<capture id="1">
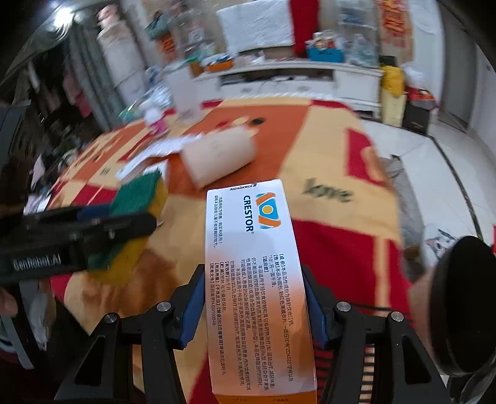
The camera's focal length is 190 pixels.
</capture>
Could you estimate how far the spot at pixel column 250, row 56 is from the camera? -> Roughly 1.345 metres.
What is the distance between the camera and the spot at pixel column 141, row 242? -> Close to 0.118 metres.
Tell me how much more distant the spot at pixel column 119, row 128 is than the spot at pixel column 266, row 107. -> Roughly 0.284 metres.
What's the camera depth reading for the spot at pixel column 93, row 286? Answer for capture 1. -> 0.184 metres from the camera.
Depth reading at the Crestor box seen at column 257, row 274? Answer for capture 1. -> Depth: 0.103 metres.
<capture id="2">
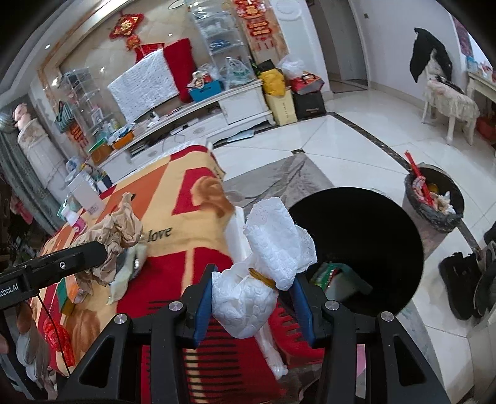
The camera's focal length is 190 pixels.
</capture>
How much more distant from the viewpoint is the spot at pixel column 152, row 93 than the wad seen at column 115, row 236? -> 1.408 metres.
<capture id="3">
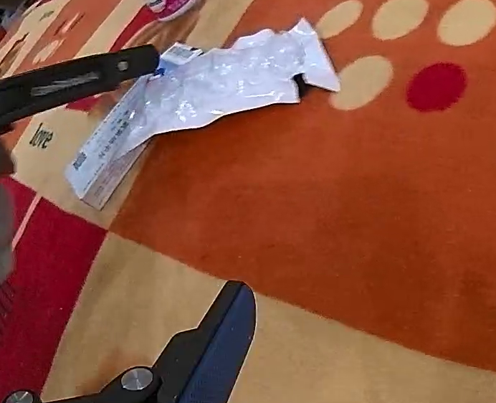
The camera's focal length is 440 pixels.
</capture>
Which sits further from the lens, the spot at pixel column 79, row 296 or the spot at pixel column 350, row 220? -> My answer is the spot at pixel column 79, row 296.
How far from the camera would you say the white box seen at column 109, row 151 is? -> Depth: 0.286 metres.
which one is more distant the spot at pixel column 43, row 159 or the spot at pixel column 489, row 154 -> The farther one is the spot at pixel column 43, row 159.
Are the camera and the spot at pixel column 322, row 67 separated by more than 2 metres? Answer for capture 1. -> No
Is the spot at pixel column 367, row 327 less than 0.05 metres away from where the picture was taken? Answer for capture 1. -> No
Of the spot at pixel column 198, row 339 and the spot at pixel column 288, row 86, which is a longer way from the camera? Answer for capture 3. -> I'd go with the spot at pixel column 288, row 86.
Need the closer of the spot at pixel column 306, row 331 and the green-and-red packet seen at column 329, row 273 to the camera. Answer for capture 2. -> Going with the spot at pixel column 306, row 331.
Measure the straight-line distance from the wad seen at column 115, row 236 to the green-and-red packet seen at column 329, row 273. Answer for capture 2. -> About 0.288 metres apart.
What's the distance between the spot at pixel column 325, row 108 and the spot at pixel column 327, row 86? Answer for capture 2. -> Looks like 0.435 metres.
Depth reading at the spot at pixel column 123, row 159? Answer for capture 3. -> About 0.287 metres from the camera.
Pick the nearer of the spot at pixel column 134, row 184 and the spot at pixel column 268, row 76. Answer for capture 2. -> Should be the spot at pixel column 134, row 184.
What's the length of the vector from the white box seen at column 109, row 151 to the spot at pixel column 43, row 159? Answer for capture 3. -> 0.149 metres
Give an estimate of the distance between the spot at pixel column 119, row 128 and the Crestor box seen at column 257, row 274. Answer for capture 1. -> My estimate is 0.972 metres.
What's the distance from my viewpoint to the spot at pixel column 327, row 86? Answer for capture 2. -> About 1.771 metres.
